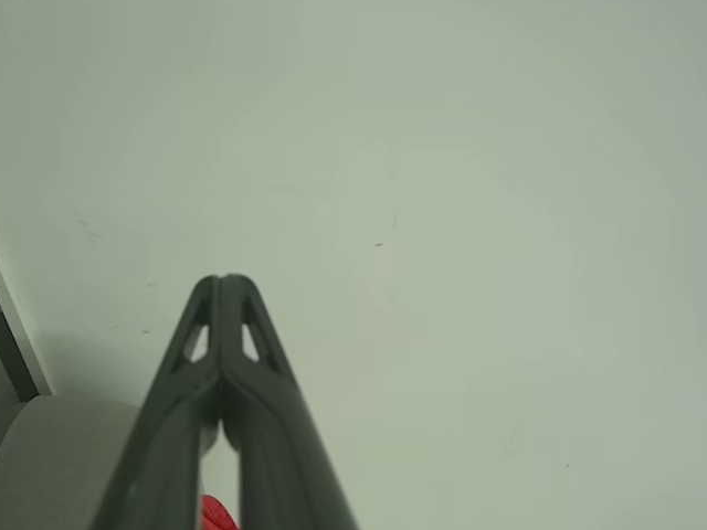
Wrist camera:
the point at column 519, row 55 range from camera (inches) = 24
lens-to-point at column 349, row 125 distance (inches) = 24
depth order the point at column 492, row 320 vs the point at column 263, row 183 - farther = point at column 492, row 320
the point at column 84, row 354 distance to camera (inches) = 28
